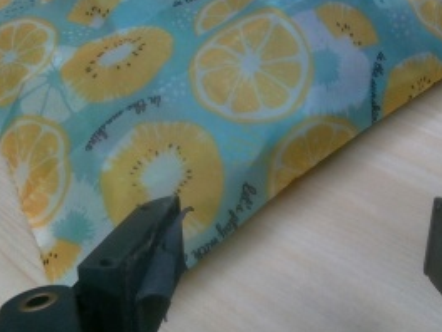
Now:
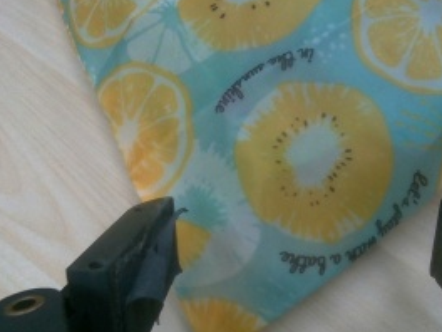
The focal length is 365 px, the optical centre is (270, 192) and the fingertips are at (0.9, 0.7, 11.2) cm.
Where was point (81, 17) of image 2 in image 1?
out of view
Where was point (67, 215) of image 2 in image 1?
out of view
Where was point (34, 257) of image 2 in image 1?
out of view
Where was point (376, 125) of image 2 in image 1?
[210, 150]
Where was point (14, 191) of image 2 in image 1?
out of view
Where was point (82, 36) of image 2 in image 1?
out of view
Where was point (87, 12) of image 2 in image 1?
out of view
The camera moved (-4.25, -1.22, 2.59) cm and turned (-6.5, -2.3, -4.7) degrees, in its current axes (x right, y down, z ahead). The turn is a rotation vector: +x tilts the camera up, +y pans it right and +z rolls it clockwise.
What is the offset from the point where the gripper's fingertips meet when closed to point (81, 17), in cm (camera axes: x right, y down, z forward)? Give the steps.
Same point in image 1: out of view, so can't triangulate
Depth by eye: about 12.0 cm
Right of the camera = (x - centre x) * depth / focal length = (81 - 270) * 12.0 / 365 = -6.2 cm
Down from the camera = (y - centre y) * depth / focal length = (17 - 192) * 12.0 / 365 = -5.8 cm
From the fingertips = (right, down, depth) - fingertips = (-6.2, -5.8, 12.0) - (0.9, 0.7, 11.2) = (-7.1, -6.5, 0.8) cm
Would closing now pinch that exact spot? no
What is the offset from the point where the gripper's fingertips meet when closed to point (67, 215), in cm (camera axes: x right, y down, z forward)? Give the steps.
Same point in image 1: out of view, so can't triangulate
Depth by eye: about 13.2 cm
Right of the camera = (x - centre x) * depth / focal length = (67 - 270) * 13.2 / 365 = -7.3 cm
Down from the camera = (y - centre y) * depth / focal length = (215 - 192) * 13.2 / 365 = 0.8 cm
From the fingertips = (right, down, depth) - fingertips = (-7.3, 0.8, 13.2) - (0.9, 0.7, 11.2) = (-8.2, 0.1, 2.0) cm
Would closing now pinch that exact spot? no
